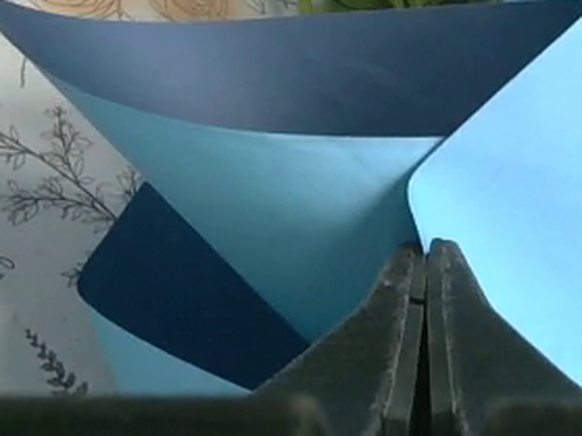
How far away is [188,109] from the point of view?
0.15 meters

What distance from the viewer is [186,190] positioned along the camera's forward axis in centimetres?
15.5

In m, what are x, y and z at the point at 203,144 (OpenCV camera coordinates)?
(-0.015, -0.013, 0.146)

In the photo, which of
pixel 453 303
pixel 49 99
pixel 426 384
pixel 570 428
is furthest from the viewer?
pixel 49 99

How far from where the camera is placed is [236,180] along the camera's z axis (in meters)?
0.15

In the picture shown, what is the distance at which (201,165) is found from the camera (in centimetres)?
14.9

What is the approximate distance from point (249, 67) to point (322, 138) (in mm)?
28

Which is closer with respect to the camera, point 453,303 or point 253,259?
point 453,303

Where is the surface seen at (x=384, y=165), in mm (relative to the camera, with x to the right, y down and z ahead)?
(17, -9, 145)

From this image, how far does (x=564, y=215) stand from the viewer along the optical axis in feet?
0.52

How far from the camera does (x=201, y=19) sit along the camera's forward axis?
27.4 cm

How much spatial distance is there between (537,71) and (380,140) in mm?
34

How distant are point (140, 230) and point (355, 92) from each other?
0.307 feet

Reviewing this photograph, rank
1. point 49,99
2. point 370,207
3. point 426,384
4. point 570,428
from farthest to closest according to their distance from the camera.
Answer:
point 49,99 > point 370,207 > point 426,384 > point 570,428

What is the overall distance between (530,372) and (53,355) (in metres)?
0.17

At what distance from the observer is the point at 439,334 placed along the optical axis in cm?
9.8

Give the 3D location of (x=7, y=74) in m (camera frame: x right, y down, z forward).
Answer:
(-0.076, -0.040, 0.237)

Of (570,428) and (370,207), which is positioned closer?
(570,428)

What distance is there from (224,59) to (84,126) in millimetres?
98

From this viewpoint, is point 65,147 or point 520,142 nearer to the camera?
point 520,142

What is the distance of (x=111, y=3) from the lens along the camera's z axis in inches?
10.12

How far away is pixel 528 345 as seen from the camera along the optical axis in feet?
0.31

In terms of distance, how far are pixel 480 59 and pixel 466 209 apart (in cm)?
3.5
